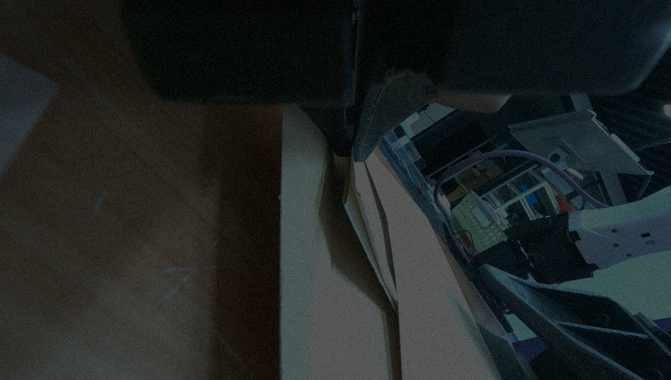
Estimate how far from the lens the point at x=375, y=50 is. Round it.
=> Maybe 3 inches.
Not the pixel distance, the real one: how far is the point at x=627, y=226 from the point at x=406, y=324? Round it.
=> 17 inches
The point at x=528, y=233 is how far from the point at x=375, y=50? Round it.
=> My estimate is 19 inches.
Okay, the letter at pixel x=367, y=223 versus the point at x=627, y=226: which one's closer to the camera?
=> The letter at pixel x=367, y=223 is the nearer one.
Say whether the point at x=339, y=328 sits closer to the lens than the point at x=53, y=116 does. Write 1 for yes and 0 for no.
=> 0
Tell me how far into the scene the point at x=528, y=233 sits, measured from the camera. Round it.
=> 18 inches.
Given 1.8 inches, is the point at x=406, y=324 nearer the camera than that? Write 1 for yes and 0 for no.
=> 0
